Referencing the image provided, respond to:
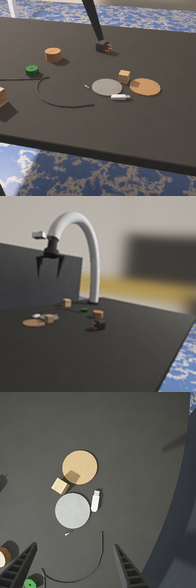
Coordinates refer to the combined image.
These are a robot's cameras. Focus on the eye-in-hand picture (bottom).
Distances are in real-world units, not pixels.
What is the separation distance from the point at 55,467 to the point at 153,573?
2.720ft

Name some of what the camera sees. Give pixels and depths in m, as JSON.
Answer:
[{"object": "coaster", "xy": [72, 510], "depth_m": 0.362}, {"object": "bolt", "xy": [66, 534], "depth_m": 0.355}, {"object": "cube", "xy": [60, 486], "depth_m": 0.344}, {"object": "gear", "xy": [31, 582], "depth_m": 0.326}, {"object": "plug", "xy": [95, 501], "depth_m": 0.358}, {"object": "cylinder", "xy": [1, 557], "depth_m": 0.323}]

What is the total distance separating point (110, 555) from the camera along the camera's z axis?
13.80 inches

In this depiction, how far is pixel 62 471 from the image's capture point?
1.242ft

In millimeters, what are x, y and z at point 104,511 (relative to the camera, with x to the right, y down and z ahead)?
(16, 53, 364)

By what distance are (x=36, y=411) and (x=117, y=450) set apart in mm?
288

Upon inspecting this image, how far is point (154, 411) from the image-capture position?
0.394m

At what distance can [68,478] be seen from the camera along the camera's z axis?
1.220ft

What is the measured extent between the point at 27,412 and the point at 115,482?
1.196 feet

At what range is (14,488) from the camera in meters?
0.377

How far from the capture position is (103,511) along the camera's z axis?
364mm

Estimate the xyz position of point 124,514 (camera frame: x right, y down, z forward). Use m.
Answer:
(0.065, 0.060, 0.362)

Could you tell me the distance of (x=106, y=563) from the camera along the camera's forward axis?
0.348m

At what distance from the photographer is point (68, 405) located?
15.89 inches

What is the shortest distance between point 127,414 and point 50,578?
1.685 feet

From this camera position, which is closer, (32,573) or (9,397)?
(32,573)
